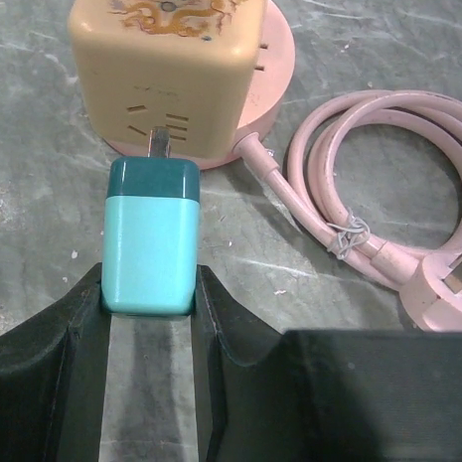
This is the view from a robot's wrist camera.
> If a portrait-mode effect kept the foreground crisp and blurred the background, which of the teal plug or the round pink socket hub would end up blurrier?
the round pink socket hub
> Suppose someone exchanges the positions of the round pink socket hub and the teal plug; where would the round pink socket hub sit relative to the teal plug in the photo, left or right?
left
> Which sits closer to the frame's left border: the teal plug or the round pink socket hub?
the teal plug
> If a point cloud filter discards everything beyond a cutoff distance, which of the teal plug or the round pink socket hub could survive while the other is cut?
the teal plug
